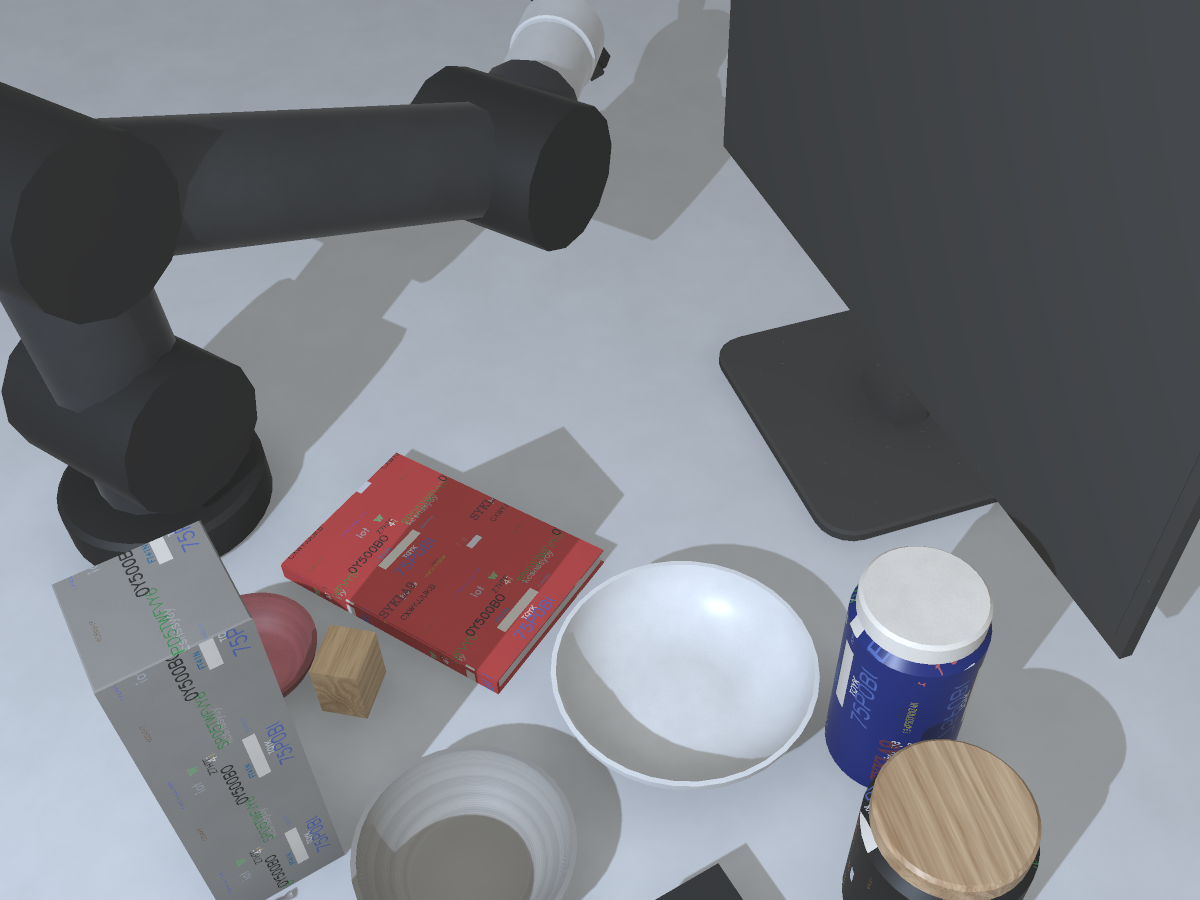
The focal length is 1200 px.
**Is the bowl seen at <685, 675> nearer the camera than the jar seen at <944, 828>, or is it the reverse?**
The jar

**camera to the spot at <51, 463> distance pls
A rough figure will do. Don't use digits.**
Eighty-nine centimetres

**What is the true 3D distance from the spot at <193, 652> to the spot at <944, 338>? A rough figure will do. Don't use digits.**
Forty-nine centimetres

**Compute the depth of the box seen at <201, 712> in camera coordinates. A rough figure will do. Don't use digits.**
Fifty-three centimetres

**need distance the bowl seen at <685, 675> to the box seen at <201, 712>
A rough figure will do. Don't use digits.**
Thirty-one centimetres

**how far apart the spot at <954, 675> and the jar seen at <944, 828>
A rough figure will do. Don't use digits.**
Eight centimetres

